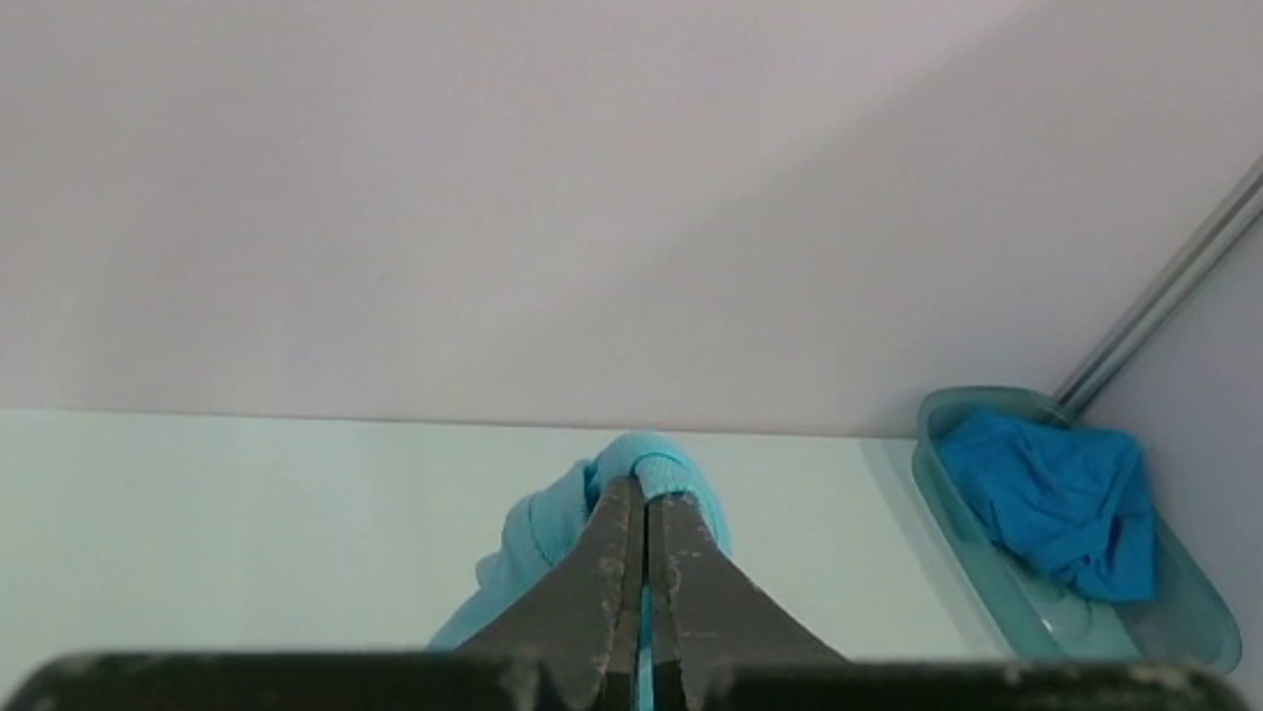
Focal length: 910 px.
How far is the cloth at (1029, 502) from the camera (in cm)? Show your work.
Real span ≈ 21.0 cm
Endpoints: (958, 490), (1152, 523)
Apparent span = √((1152 − 958)² + (523 − 490)²) = 197 px
Depth = focal length × real span / apparent span = 910 × 21.0 / 197 = 97.0 cm
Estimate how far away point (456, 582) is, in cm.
73.6
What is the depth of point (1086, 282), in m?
0.927
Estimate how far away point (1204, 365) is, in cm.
93.1
